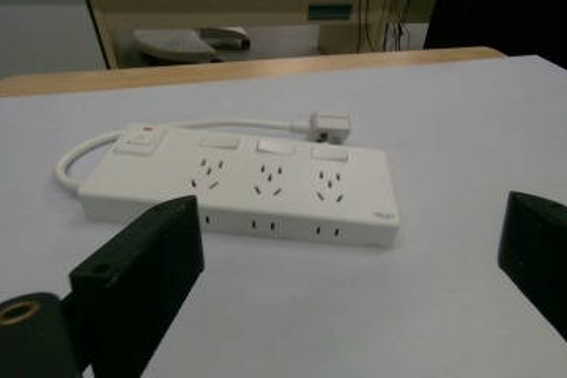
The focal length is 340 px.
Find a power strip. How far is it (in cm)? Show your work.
Position in the image: (279, 188)
Opposite edges: (95, 169), (395, 198)
Span in pixels = sqrt((395 - 95)^2 + (198 - 169)^2) = 301 px
Real span ≈ 21.0 cm
Depth = focal length * real span / span in pixels = 340 * 21.0 / 301 = 23.7 cm
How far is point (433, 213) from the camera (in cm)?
27.7
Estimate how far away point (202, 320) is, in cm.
19.1
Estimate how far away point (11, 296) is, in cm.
18.8
